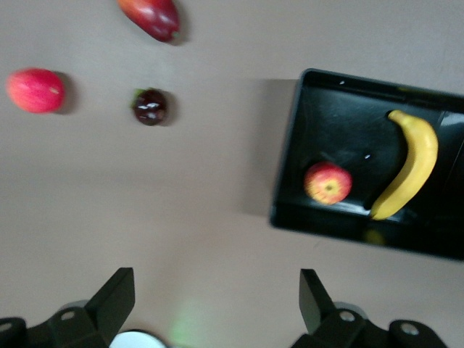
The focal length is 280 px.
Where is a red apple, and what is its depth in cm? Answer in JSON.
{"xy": [328, 181], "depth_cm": 44.8}
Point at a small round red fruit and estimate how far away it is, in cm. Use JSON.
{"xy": [34, 88], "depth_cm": 44.9}
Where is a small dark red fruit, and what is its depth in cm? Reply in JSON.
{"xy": [150, 103], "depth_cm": 45.3}
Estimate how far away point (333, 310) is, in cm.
11.3
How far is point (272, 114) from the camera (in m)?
0.49
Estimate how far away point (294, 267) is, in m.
0.58
